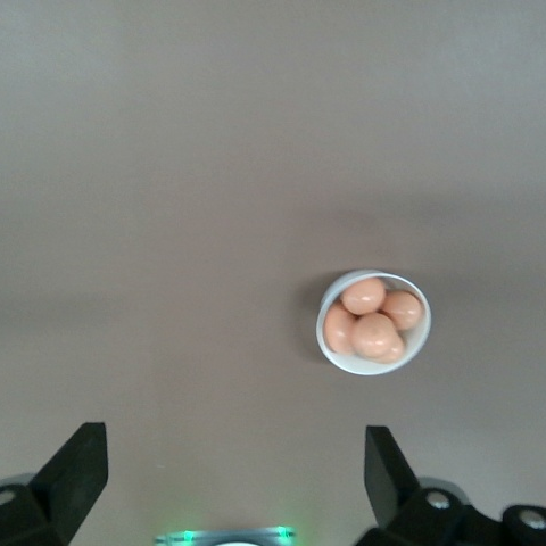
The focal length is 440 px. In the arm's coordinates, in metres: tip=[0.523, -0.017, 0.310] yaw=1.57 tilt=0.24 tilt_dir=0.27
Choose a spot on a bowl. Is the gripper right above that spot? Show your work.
Bowl: pixel (410, 350)
Going straight down, the gripper lands at: (235, 231)
Offset right in the image ≈ 0.181 m
Offset up in the image ≈ -0.125 m
Image right, in the arm's axes = (cos(yaw), sin(yaw)) = (cos(1.57), sin(1.57)) = (0.001, 1.000)
Image up, in the arm's axes = (-sin(yaw), cos(yaw)) = (-1.000, 0.001)
Move = offset right * image right + offset up * image up = 0.181 * (0.001, 1.000) + (-0.125) * (-1.000, 0.001) = (0.125, 0.181) m
New position = tip + move = (0.523, -0.017) + (0.125, 0.181) = (0.648, 0.164) m
Distance to move = sqrt(0.125^2 + 0.181^2) = 0.220 m
Lined up (within 0.02 m)? 0.220 >= 0.02, so no
